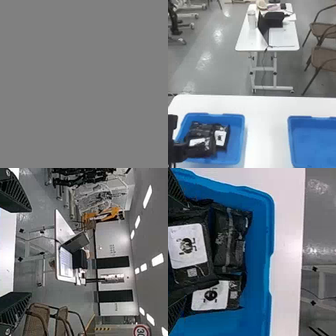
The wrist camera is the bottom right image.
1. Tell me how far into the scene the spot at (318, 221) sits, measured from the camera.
The spot at (318, 221) appears at a camera distance of 72.2in.
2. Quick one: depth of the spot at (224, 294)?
The z-distance from the camera to the spot at (224, 294) is 11.7in.
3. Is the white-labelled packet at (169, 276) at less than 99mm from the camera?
No.
